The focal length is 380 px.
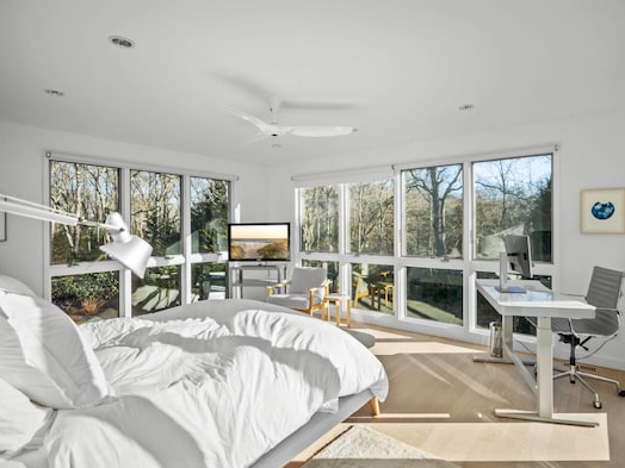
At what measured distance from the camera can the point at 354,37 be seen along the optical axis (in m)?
2.18

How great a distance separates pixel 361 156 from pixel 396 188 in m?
0.70

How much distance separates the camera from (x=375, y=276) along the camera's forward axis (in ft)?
17.4

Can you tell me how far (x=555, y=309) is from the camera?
2417 millimetres

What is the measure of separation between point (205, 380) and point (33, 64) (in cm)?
242

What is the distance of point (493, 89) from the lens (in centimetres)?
291

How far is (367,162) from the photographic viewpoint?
17.0 ft

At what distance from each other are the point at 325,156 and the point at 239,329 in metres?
3.67

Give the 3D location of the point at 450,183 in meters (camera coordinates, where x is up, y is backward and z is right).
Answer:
(0.61, -4.52, 1.69)

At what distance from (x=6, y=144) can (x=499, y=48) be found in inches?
179

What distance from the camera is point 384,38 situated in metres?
2.19

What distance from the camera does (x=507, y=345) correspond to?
350 cm

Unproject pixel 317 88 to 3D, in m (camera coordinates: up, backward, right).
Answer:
(1.13, -2.95, 0.05)

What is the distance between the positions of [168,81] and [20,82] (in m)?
1.09

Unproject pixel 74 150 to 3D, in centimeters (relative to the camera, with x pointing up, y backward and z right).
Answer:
(93, -446, -265)

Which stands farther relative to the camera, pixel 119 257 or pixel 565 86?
pixel 565 86

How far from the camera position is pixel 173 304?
17.9ft

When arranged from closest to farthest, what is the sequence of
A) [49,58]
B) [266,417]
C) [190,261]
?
[266,417]
[49,58]
[190,261]

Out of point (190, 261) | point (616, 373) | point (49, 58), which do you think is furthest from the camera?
point (190, 261)

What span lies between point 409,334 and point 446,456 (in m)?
2.58

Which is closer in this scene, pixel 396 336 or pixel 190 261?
pixel 396 336

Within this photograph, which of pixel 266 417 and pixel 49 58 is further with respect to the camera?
pixel 49 58

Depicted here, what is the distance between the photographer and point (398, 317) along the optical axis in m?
4.99
